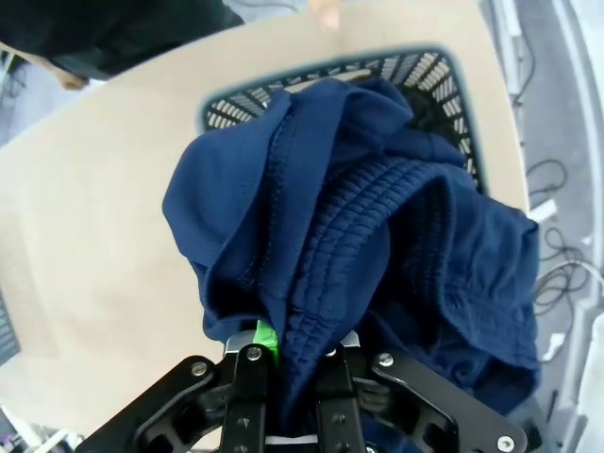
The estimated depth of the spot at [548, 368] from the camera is 128.4 centimeters.
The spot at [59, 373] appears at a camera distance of 50.7 centimeters.
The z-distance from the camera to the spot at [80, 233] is 43.7 centimeters.
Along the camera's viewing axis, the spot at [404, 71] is 26.4 centimeters out.
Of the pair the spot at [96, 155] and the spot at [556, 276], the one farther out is the spot at [556, 276].
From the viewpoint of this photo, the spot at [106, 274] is 44.4 centimeters away.
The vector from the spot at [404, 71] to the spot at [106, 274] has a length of 46.1 centimeters.
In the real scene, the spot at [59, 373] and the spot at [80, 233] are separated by 31.2 centimeters, point to point.
